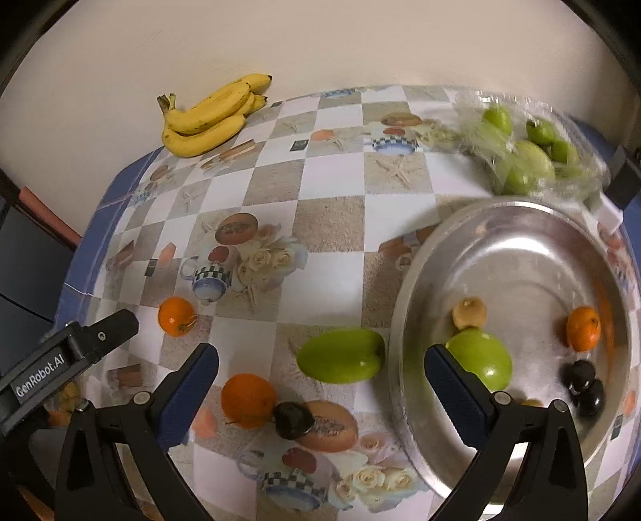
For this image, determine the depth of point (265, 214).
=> About 9.6 in.
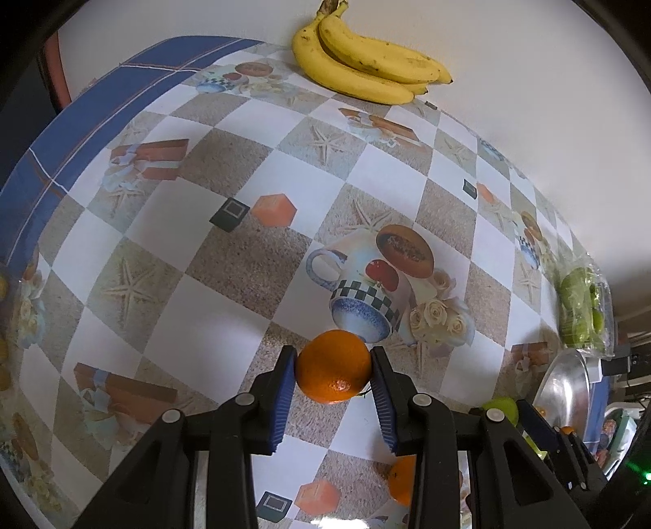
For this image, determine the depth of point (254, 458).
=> About 4.9 in.
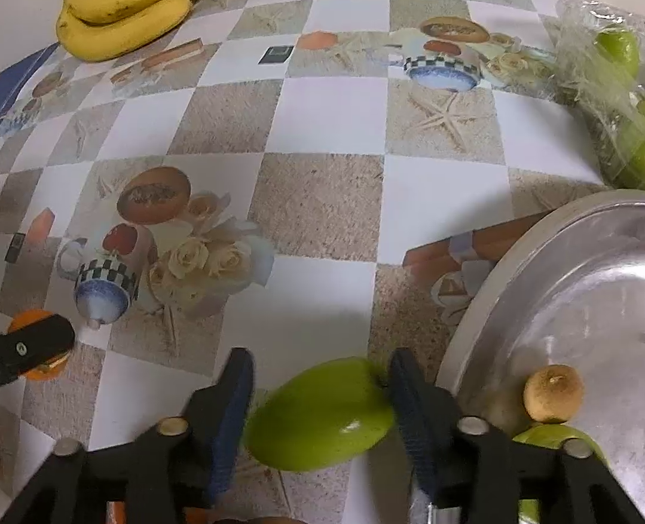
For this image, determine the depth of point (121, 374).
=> About 6.4 in.
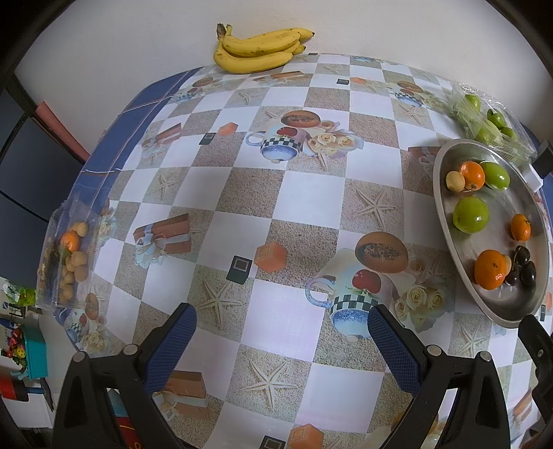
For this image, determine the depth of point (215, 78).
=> About 13.9 in.
